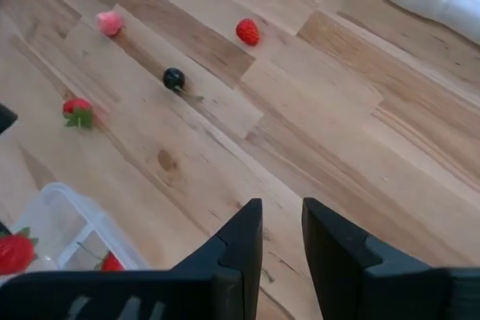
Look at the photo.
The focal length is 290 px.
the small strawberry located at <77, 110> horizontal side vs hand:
left
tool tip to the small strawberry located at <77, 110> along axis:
25 centimetres
